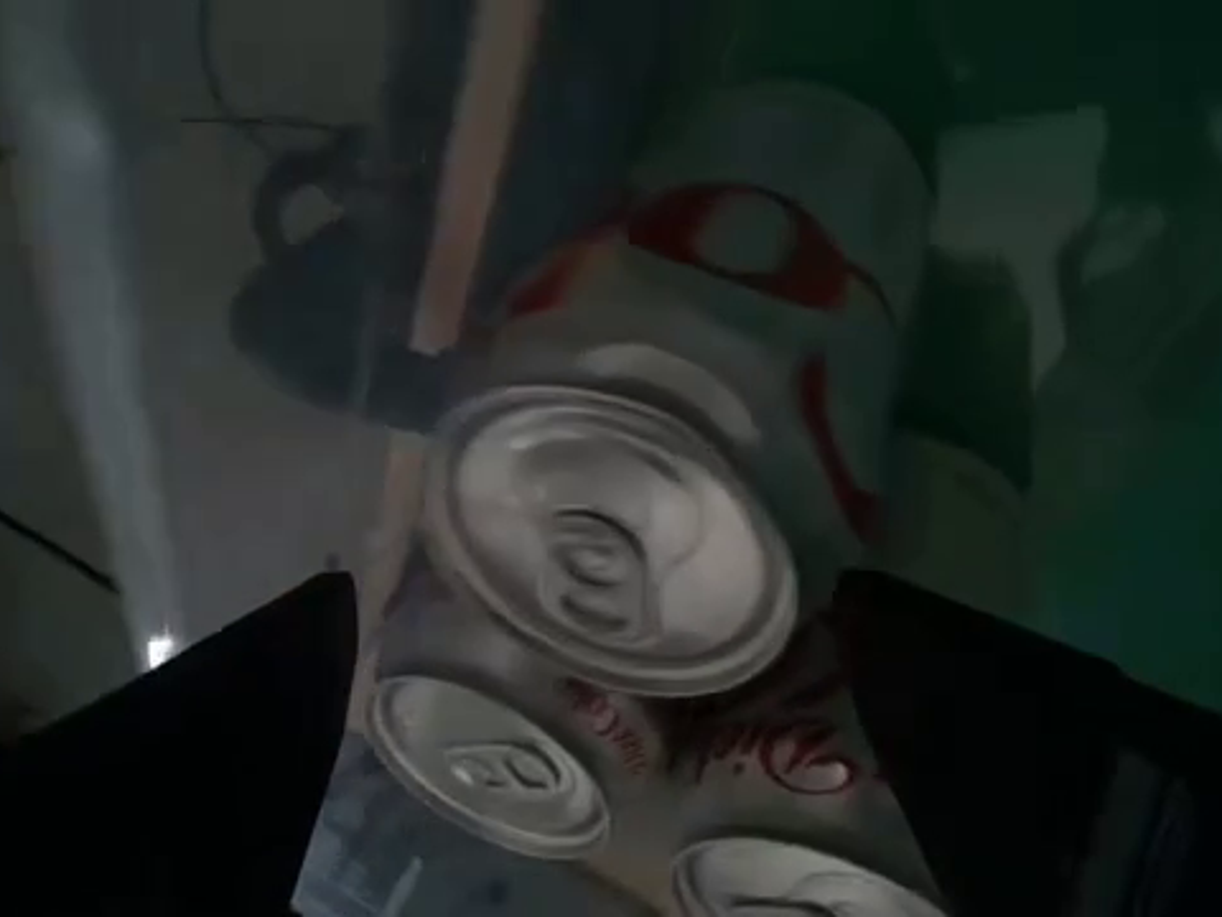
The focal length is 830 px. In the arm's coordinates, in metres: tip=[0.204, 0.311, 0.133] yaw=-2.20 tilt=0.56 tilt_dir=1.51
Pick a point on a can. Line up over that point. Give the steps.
Can: at (614, 541)
Going straight down, the gripper lands at: (619, 561)
Gap right in the picture ~ -0.002 m
Gap up in the picture ~ 0.002 m
Picture right, in the arm's axes = (cos(yaw), sin(yaw)) = (cos(-2.20), sin(-2.20)) = (-0.589, -0.808)
Picture up, in the arm's axes = (-sin(yaw), cos(yaw)) = (0.808, -0.589)
Move = gap right * picture right + gap up * picture up = -0.002 * (-0.589, -0.808) + 0.002 * (0.808, -0.589) = (0.003, 0.000) m
New position = tip + move = (0.204, 0.311) + (0.003, 0.000) = (0.207, 0.311) m
Distance to move = sqrt(0.003**2 + 0.000**2) = 0.003 m
Lined up already (within 0.02 m)? 0.003 < 0.02, so yes
